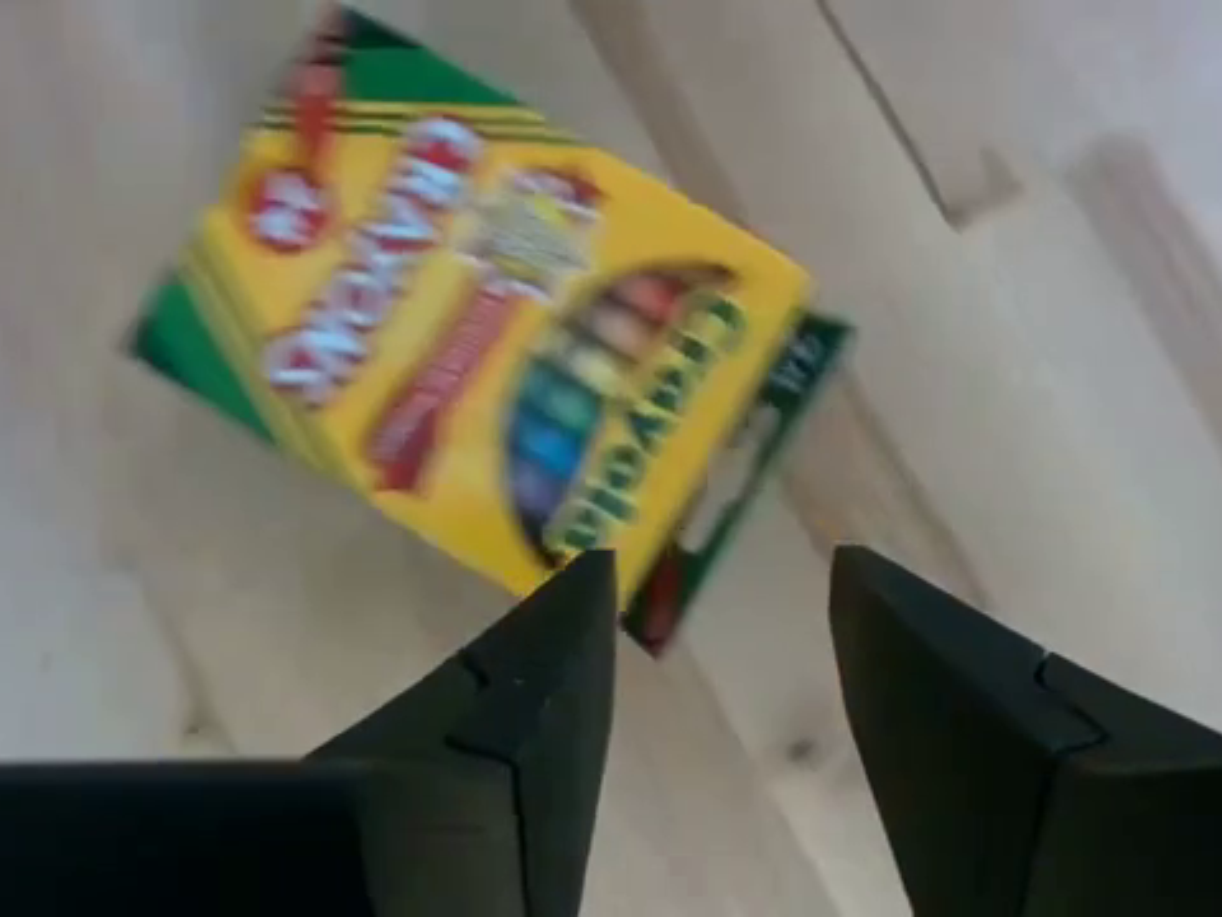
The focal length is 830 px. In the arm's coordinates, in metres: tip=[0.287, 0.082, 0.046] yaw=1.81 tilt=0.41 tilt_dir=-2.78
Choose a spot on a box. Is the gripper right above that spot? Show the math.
Box: pixel (454, 304)
Going straight down, the gripper lands at: (731, 564)
Offset right in the picture: about -0.047 m
Offset up in the picture: about 0.045 m
Picture right, in the arm's axes = (cos(yaw), sin(yaw)) = (cos(1.81), sin(1.81)) = (-0.237, 0.972)
Picture up, in the arm's axes = (-sin(yaw), cos(yaw)) = (-0.972, -0.237)
Move = offset right * picture right + offset up * picture up = -0.047 * (-0.237, 0.972) + 0.045 * (-0.972, -0.237) = (-0.033, -0.056) m
Goal = tip + move = (0.287, 0.082) + (-0.033, -0.056) = (0.254, 0.026) m
Length of the move = sqrt((-0.033)^2 + (-0.056)^2) = 0.065 m
Lined up (within 0.02 m)? 0.065 >= 0.02, so no
